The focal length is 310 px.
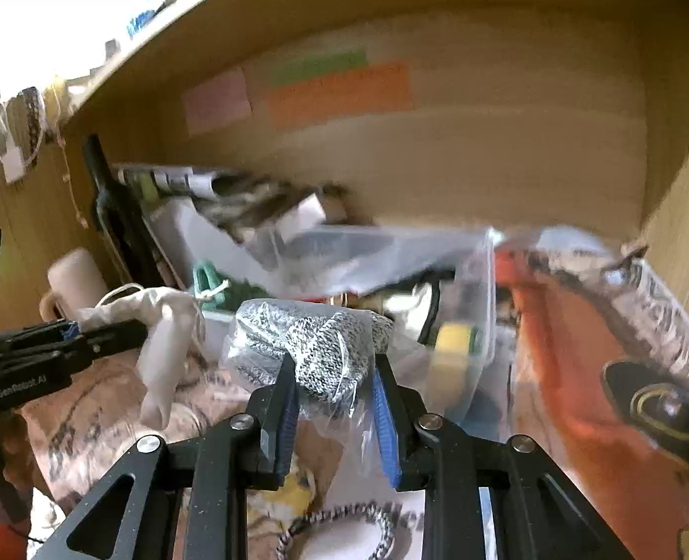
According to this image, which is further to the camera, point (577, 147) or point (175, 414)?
point (577, 147)

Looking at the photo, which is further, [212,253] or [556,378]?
[212,253]

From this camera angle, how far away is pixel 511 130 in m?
0.30

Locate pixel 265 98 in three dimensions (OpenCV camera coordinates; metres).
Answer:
(-0.115, -0.270, 0.390)

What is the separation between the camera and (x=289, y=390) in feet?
0.31

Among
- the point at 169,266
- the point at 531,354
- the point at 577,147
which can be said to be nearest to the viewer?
the point at 531,354

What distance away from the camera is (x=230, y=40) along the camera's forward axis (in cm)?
25.8

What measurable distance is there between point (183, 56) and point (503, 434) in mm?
488

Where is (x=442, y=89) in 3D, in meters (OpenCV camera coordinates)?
(0.119, -0.229, 0.307)

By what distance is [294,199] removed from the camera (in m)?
0.39

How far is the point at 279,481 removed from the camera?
0.06 metres

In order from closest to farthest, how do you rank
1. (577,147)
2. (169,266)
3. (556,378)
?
(556,378) → (577,147) → (169,266)

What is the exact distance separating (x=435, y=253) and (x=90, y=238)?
1.663 feet

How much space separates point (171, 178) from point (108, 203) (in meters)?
0.10

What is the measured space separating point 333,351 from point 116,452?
244mm

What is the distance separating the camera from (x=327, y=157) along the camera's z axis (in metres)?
0.41

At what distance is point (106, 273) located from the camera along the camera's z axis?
1.248ft

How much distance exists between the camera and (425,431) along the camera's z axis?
7.2cm

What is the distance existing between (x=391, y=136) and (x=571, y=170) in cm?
23.9

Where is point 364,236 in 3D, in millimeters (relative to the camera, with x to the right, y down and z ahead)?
(22, -47, 331)

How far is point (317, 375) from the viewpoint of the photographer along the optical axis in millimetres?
117

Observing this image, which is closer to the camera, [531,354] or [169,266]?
[531,354]

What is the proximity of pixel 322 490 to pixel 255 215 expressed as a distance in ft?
1.06
